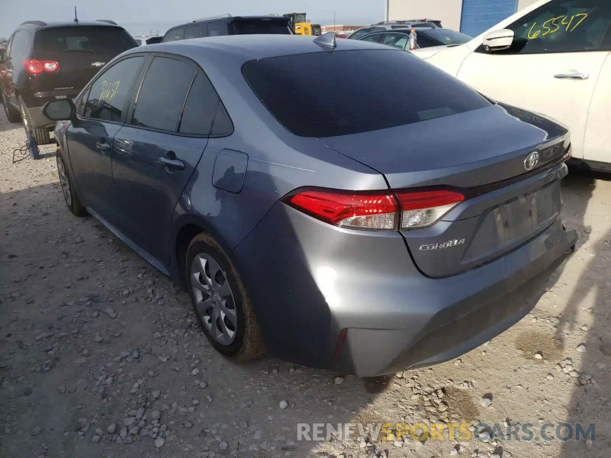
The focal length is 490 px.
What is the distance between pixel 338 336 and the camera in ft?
6.24

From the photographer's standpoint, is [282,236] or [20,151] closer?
[282,236]

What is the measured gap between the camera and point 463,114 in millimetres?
2311

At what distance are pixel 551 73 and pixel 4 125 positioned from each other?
10.8 meters

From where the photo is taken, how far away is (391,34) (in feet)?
35.3

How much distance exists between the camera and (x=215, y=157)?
2.30 m

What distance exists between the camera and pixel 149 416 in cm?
233

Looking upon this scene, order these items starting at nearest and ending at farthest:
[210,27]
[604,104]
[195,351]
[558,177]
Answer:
[558,177], [195,351], [604,104], [210,27]

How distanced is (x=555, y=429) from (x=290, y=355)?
3.90 feet

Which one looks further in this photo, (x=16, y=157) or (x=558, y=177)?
(x=16, y=157)

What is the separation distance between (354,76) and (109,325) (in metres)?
2.08

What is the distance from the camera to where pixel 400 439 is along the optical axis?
2.14 meters

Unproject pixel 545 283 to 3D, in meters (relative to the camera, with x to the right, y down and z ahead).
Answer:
(1.16, 0.26, 2.38)

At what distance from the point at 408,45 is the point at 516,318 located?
877cm

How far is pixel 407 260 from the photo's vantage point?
180 centimetres

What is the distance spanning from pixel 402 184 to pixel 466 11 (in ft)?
78.3

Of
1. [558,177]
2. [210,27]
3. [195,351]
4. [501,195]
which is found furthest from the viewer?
[210,27]

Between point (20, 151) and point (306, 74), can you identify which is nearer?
point (306, 74)

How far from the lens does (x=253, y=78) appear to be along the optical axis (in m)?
2.36

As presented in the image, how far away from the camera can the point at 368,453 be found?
208 centimetres

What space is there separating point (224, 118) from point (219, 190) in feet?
1.17

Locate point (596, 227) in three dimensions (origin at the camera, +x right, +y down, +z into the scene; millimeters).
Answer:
(2309, -11, 3916)

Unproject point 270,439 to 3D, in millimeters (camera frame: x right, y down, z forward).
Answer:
(-154, 929, 2172)
